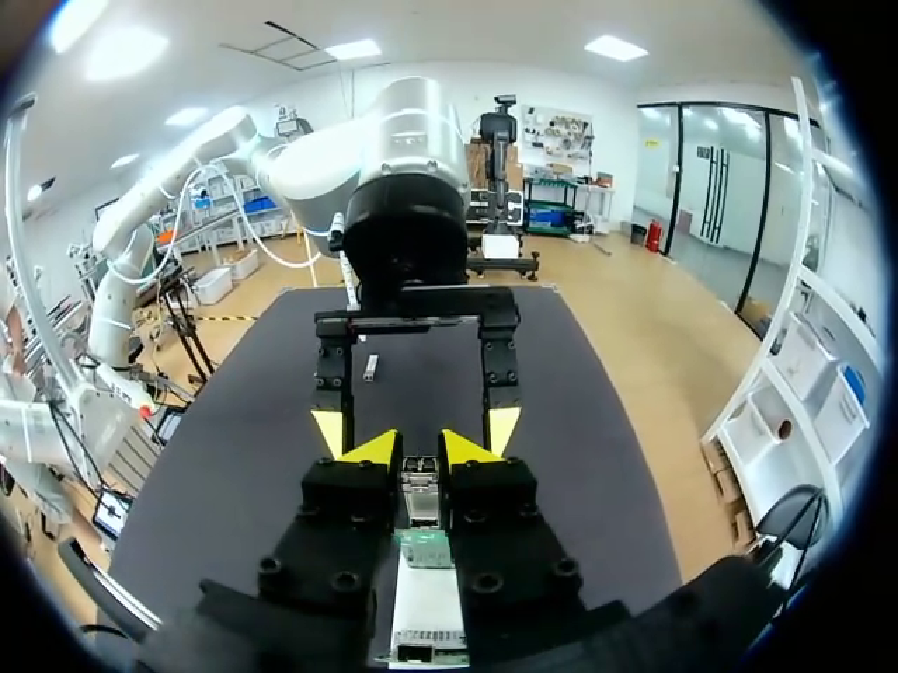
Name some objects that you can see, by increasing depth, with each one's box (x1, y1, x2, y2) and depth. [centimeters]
1. white plastic bin: [195, 266, 233, 306], 239.5 cm
2. white plastic bin: [230, 250, 260, 280], 286.2 cm
3. white pegboard: [519, 104, 594, 174], 304.8 cm
4. red fire extinguisher: [645, 219, 662, 252], 305.0 cm
5. white metal shelf rack: [163, 175, 296, 254], 375.3 cm

